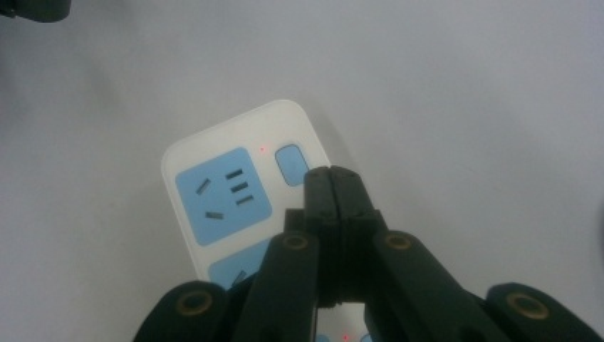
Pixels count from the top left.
<question>What's the depth of the blue switch button seen at (288, 164) in this frame in inches? Leave out the unit.</question>
<answer>5.3</answer>
<question>How do the spot at pixel (436, 111) and the small red light seen at (262, 148) compare, which is closer to the camera?</question>
<answer>small red light seen at (262, 148)</answer>
<question>Measure the strip seen at (214, 193) to the spot at pixel (208, 57), straight line. Give it in inches. Leave out the unit.</question>
<answer>3.6</answer>
